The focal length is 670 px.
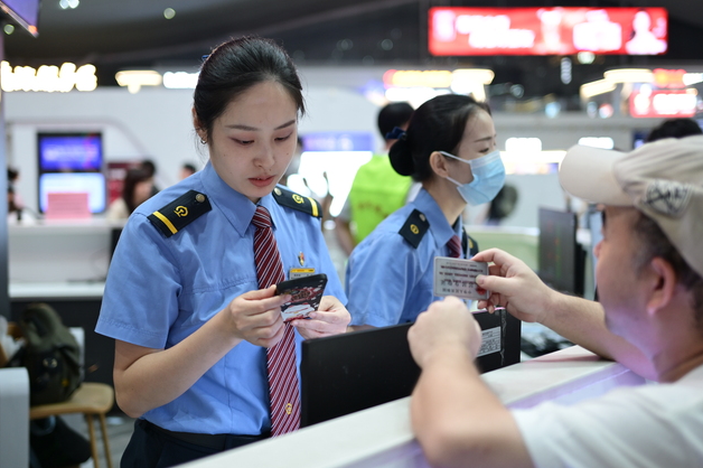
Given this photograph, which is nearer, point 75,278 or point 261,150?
point 261,150

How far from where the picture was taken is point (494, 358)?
1333mm

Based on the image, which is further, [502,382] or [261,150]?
[261,150]

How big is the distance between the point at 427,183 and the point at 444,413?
1.33 meters

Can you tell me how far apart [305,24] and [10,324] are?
920 cm

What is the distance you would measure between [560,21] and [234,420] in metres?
7.31

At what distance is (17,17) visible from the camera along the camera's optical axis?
2.96 m

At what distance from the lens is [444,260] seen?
1270mm

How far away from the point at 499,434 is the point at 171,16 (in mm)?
10458

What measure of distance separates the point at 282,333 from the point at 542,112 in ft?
33.4

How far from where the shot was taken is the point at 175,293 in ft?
4.15

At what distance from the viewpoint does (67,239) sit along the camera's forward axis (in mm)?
4969

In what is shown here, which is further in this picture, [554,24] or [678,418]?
[554,24]

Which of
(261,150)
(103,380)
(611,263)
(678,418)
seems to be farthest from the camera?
(103,380)

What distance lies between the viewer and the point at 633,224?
91 cm

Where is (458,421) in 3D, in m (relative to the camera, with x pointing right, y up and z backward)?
(0.12, -0.22, -0.79)

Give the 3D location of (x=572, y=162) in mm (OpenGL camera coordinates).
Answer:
(331, 107, -1014)

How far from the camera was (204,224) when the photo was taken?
134 centimetres

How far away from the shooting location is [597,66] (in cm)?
1164

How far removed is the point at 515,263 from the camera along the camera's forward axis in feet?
4.42

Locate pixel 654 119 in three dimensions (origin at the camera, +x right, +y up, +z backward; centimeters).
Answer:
(462, 176, -1038)

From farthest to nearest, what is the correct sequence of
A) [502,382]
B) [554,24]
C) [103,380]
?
[554,24], [103,380], [502,382]

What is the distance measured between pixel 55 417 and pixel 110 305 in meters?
2.63
